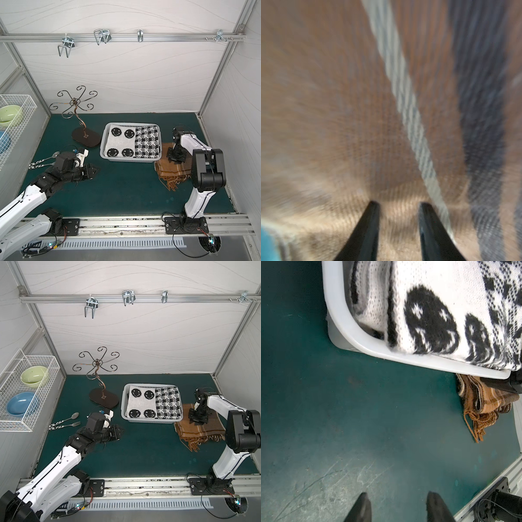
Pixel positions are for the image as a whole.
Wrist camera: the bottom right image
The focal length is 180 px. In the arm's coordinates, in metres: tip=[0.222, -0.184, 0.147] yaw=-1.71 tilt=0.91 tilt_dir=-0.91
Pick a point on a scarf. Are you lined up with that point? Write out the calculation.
Scarf: pixel (486, 399)
Where the gripper would land if lowered straight down: (320, 466)
Error right in the picture ≈ 0.330 m
Error up in the picture ≈ 0.098 m
Picture right, in the arm's axes = (cos(yaw), sin(yaw)) = (cos(-1.71), sin(-1.71)) = (-0.139, -0.990)
Picture up, in the arm's axes = (-sin(yaw), cos(yaw)) = (0.990, -0.139)
Move = error right × picture right + error up × picture up = 0.330 × (-0.139, -0.990) + 0.098 × (0.990, -0.139) = (0.051, -0.340) m
Goal = tip + move = (0.222, -0.184) + (0.051, -0.340) = (0.273, -0.524) m
Length of the move = √(0.051² + (-0.340)²) = 0.344 m
Lined up (within 0.02 m)? 0.344 ≥ 0.02, so no
